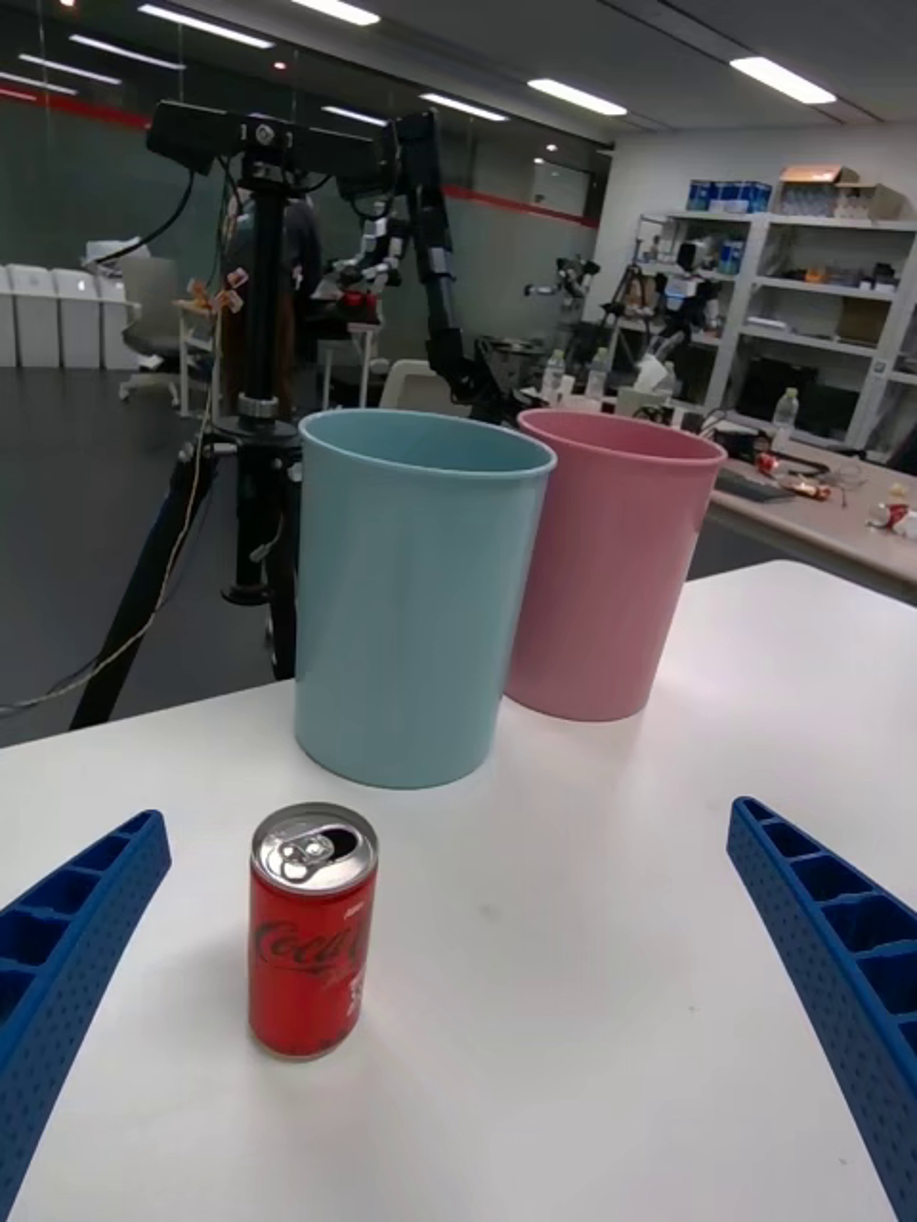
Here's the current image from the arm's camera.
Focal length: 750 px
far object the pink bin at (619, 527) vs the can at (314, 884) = pink bin
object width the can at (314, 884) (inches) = 1.9
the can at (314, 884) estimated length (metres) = 0.110
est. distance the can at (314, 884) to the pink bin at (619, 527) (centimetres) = 34.7
